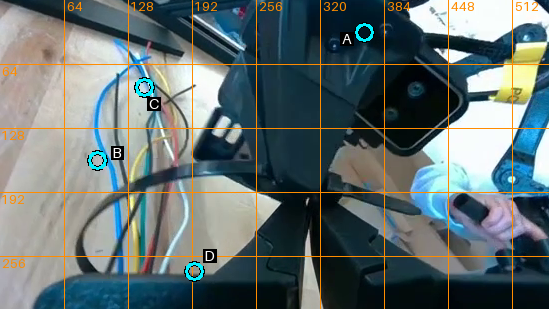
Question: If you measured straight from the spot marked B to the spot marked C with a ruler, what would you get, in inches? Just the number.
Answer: 5.0

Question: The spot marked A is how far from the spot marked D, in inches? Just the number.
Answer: 6.5

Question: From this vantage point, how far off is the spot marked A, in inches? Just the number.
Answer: 4.7

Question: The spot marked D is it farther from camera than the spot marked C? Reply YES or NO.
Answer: NO

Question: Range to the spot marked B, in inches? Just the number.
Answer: 8.2

